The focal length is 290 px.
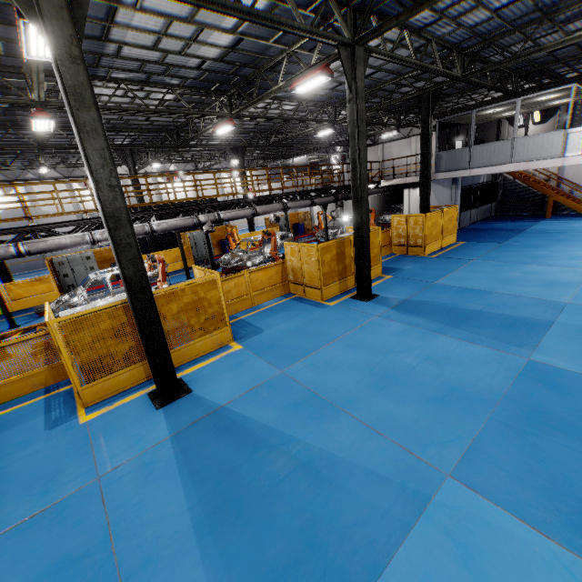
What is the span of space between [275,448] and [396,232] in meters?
14.8

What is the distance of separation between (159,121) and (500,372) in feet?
67.6

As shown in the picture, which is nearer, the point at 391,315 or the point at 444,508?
the point at 444,508

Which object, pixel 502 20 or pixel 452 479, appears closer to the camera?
pixel 452 479

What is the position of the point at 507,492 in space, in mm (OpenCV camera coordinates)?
(2946, 2736, 3953)

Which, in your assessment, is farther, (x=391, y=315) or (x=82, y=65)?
(x=391, y=315)

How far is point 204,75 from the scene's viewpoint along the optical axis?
12.0m

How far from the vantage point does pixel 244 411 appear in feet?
19.9

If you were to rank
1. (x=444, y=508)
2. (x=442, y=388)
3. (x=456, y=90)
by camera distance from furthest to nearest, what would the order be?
(x=456, y=90) → (x=442, y=388) → (x=444, y=508)

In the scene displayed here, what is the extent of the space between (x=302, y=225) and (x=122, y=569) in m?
27.0

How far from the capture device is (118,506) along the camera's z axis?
14.5 feet

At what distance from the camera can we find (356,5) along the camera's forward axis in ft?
27.4

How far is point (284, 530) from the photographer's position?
3.84 meters

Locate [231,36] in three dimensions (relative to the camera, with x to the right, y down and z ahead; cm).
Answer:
(-194, -829, 949)

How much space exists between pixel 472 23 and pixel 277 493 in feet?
51.8

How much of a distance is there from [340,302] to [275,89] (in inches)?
351

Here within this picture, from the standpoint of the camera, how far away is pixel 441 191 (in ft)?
66.2

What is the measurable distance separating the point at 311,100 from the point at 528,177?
61.9 ft

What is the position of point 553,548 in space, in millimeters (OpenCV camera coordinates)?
(2995, 2943, 3322)

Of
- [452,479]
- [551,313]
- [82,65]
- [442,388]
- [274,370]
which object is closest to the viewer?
[452,479]

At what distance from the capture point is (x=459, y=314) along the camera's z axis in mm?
9016

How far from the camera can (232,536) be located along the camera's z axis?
12.6 ft

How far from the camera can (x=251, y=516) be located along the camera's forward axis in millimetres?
4066
